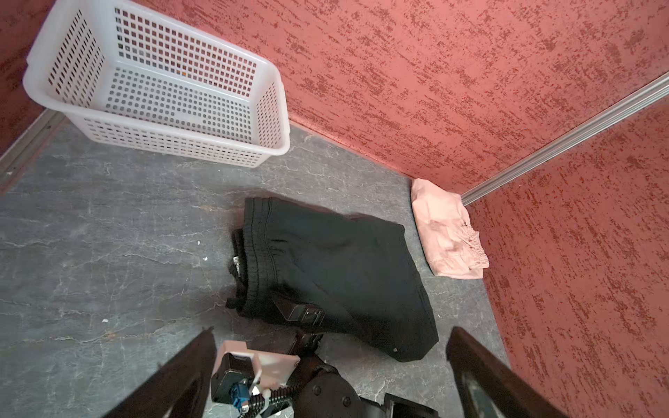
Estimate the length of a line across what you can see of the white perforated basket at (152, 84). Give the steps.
Actual size: about 24.9 cm
Edges: (149, 149), (172, 19)
Size in pixels = sqrt((172 - 149)^2 + (149 - 19)^2) = 132 px
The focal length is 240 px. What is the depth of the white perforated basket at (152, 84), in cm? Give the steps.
Depth = focal length * actual size / size in pixels = 240 * 24.9 / 132 = 45.3 cm
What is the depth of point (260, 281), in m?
0.372
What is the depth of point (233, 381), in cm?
22.9
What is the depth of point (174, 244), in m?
0.387
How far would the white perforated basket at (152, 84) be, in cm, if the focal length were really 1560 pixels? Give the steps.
Depth = focal length * actual size / size in pixels = 1560 * 24.9 / 132 = 294.3 cm
